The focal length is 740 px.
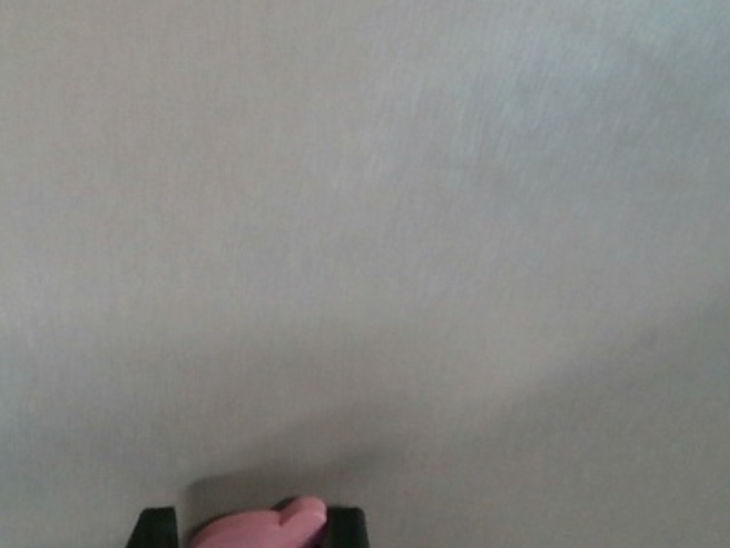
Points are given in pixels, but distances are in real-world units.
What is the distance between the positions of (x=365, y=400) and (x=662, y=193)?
0.263ft

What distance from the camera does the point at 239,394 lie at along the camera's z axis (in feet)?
0.547

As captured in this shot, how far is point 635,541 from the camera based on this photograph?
17.1 centimetres

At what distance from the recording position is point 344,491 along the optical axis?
0.168 meters

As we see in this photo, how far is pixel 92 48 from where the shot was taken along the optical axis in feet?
0.538

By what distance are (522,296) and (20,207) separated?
11.6cm

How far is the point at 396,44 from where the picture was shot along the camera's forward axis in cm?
16.7

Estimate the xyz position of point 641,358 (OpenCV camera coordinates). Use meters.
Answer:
(0.061, 0.019, 0.170)

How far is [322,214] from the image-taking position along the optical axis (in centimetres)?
16.7

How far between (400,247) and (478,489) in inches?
2.26

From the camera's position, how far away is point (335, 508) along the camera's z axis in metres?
0.158

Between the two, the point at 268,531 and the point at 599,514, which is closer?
the point at 268,531

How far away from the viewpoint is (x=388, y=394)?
0.168 meters

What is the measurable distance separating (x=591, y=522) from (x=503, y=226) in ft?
0.228

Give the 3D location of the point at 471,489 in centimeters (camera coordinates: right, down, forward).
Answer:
(2.4, 4.9, 16.9)

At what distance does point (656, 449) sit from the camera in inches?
6.73

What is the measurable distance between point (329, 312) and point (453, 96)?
0.183ft

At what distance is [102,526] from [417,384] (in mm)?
80

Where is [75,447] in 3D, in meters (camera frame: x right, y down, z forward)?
(-0.067, 0.040, 0.165)
